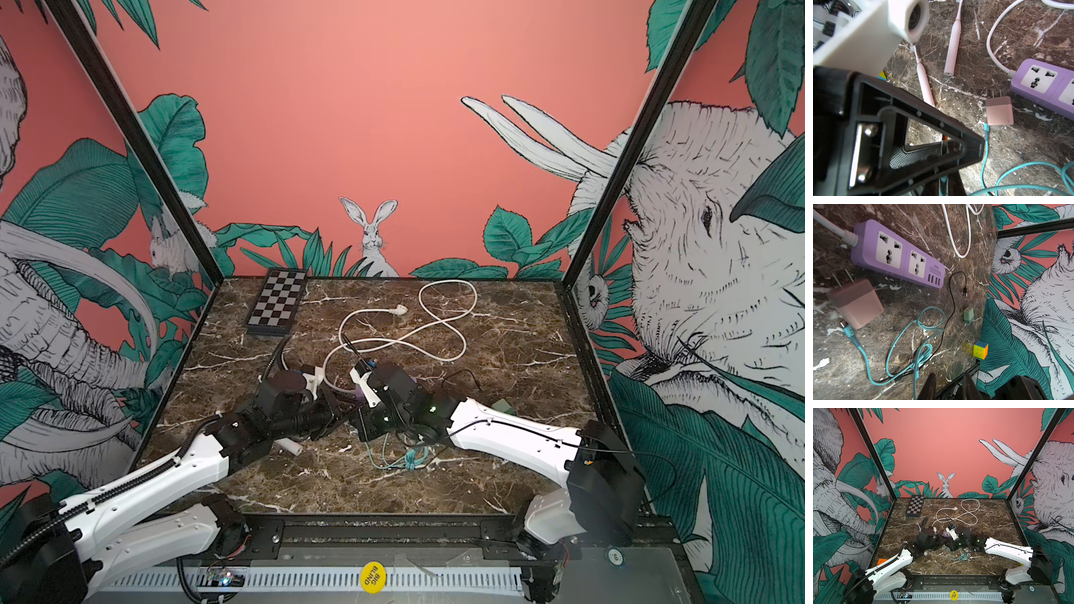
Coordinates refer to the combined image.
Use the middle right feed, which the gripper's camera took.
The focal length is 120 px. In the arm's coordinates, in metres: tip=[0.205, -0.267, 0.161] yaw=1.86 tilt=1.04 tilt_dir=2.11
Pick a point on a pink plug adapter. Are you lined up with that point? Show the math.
Pink plug adapter: at (856, 302)
Where the gripper would land, going straight down: (857, 334)
Offset right in the image ≈ -0.004 m
Offset up in the image ≈ 0.045 m
Image right, in the arm's axes = (cos(yaw), sin(yaw)) = (cos(1.86), sin(1.86)) = (-0.285, 0.958)
Image up, in the arm's axes = (-sin(yaw), cos(yaw)) = (-0.958, -0.285)
Move = offset right * image right + offset up * image up = -0.004 * (-0.285, 0.958) + 0.045 * (-0.958, -0.285) = (-0.042, -0.017) m
Target = tip + move = (0.205, -0.267) + (-0.042, -0.017) = (0.163, -0.284) m
Distance to move = sqrt((-0.042)^2 + (-0.017)^2) = 0.045 m
Lined up (within 0.02 m)? 0.045 >= 0.02, so no
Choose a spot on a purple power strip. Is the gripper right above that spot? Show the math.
Purple power strip: at (898, 254)
Where the gripper would land, going straight down: (857, 334)
Offset right in the image ≈ 0.052 m
Offset up in the image ≈ 0.099 m
Image right, in the arm's axes = (cos(yaw), sin(yaw)) = (cos(1.86), sin(1.86)) = (-0.285, 0.958)
Image up, in the arm's axes = (-sin(yaw), cos(yaw)) = (-0.958, -0.285)
Move = offset right * image right + offset up * image up = 0.052 * (-0.285, 0.958) + 0.099 * (-0.958, -0.285) = (-0.110, 0.022) m
Target = tip + move = (0.205, -0.267) + (-0.110, 0.022) = (0.095, -0.245) m
Distance to move = sqrt((-0.110)^2 + 0.022^2) = 0.112 m
Lined up (within 0.02 m)? 0.112 >= 0.02, so no
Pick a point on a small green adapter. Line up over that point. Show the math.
Small green adapter: at (968, 315)
Where the gripper would land, going straight down: (857, 334)
Offset right in the image ≈ 0.328 m
Offset up in the image ≈ -0.056 m (as if seen from straight overhead; perspective puts the point's pixel above the landing spot)
Image right, in the arm's axes = (cos(yaw), sin(yaw)) = (cos(1.86), sin(1.86)) = (-0.285, 0.958)
Image up, in the arm's axes = (-sin(yaw), cos(yaw)) = (-0.958, -0.285)
Move = offset right * image right + offset up * image up = 0.328 * (-0.285, 0.958) + (-0.056) * (-0.958, -0.285) = (-0.040, 0.330) m
Target = tip + move = (0.205, -0.267) + (-0.040, 0.330) = (0.165, 0.063) m
Distance to move = sqrt((-0.040)^2 + 0.330^2) = 0.332 m
Lined up before moving (within 0.02 m)? 0.332 >= 0.02, so no
